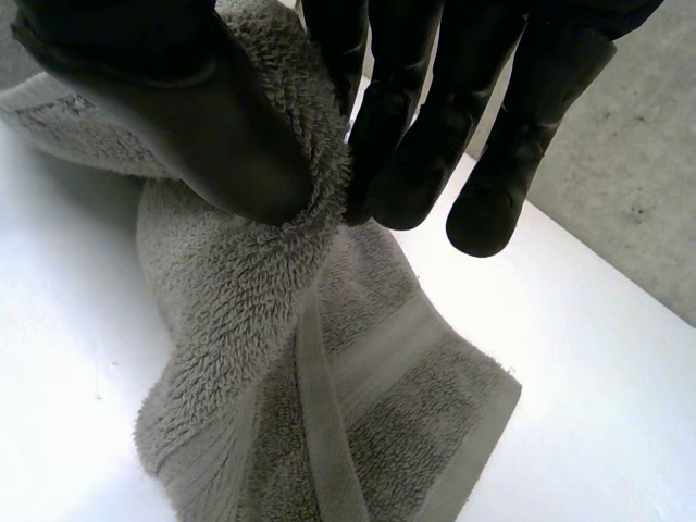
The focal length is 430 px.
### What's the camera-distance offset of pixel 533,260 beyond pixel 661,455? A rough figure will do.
Around 175 mm deeper.

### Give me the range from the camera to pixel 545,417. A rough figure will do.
I'd estimate 303 mm.

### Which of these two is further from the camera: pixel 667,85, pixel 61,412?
Pixel 667,85 is more distant.

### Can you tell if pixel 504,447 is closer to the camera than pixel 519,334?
yes

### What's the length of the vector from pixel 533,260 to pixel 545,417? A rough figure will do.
That's roughly 236 mm.

